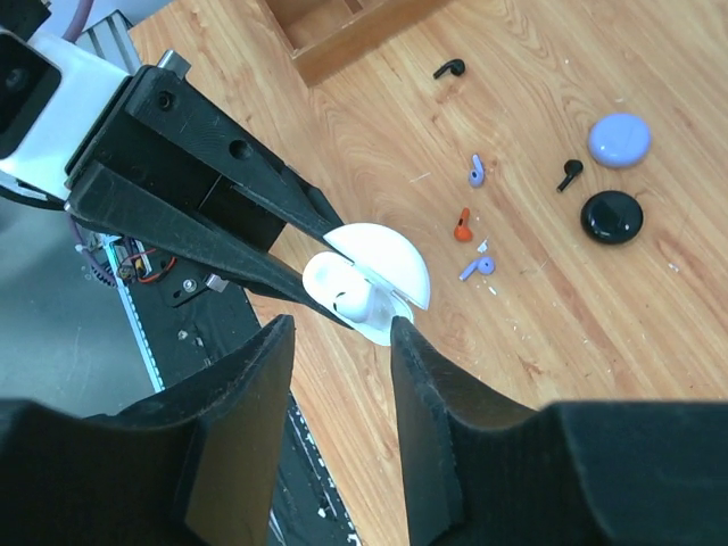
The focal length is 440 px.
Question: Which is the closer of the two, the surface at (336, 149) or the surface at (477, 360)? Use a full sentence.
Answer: Between the surface at (336, 149) and the surface at (477, 360), the one closer to the camera is the surface at (477, 360).

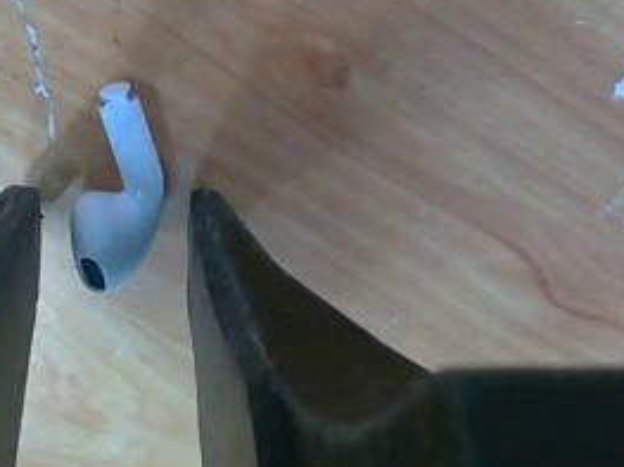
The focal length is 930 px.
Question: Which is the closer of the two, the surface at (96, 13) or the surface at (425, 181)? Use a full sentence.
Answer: Between the surface at (96, 13) and the surface at (425, 181), the one closer to the camera is the surface at (96, 13).

